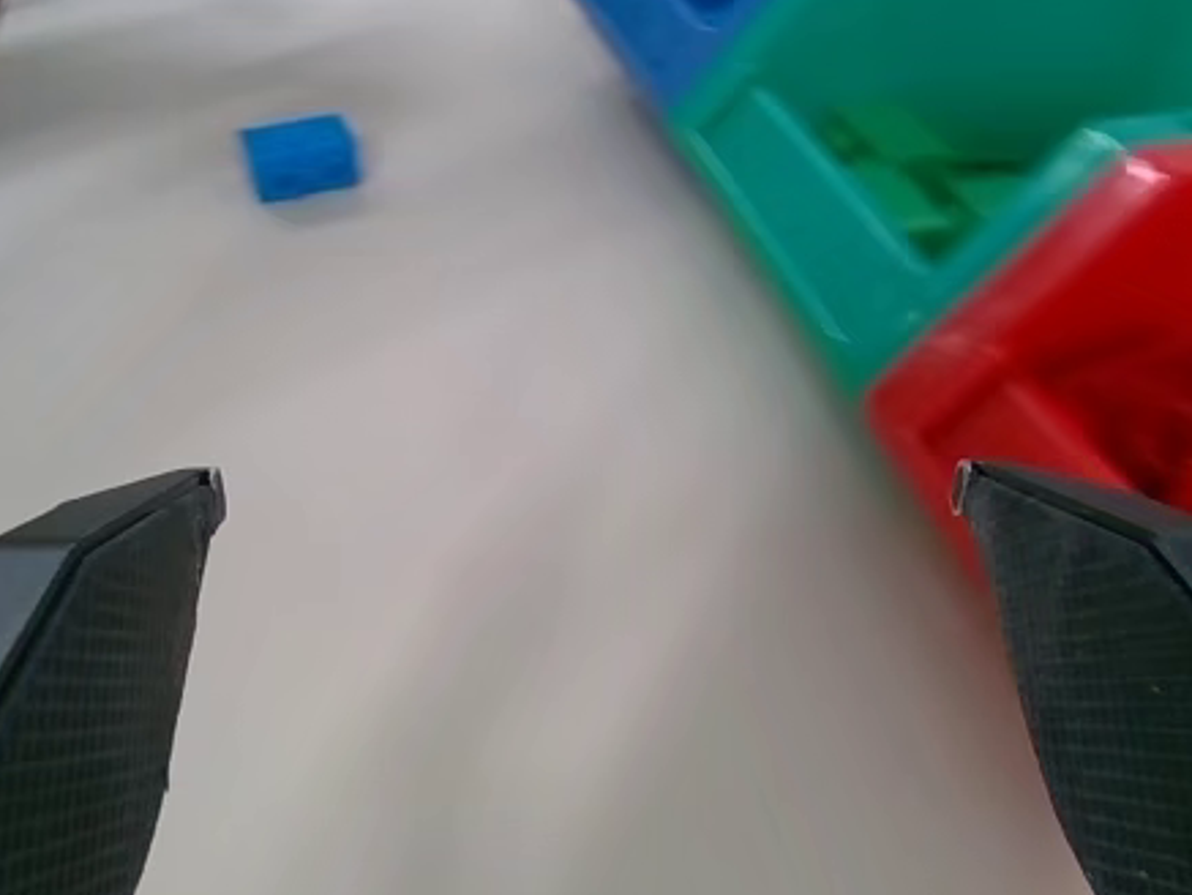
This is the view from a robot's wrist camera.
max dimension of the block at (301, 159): 0.031m.
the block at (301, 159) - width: 0.021m.
